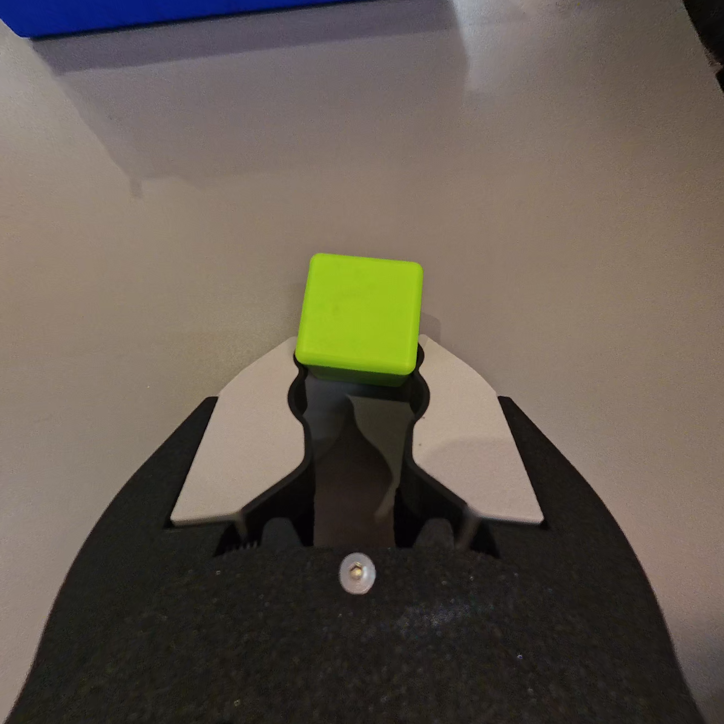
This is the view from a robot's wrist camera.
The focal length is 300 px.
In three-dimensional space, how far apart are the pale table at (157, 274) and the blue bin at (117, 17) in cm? Roughly 16.5 centimetres.
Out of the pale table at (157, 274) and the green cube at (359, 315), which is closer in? The closer one is the green cube.
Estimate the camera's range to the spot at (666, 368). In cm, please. Its depth is about 14.1 centimetres.
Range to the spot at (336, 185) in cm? Roughly 16.4 centimetres from the viewpoint.
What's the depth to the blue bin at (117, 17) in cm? 17.9 centimetres from the camera.
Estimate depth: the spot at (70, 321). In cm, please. Close to 15.0 centimetres.
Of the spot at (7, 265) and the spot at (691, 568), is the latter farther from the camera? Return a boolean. False
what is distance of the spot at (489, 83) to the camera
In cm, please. Around 17.6 centimetres.
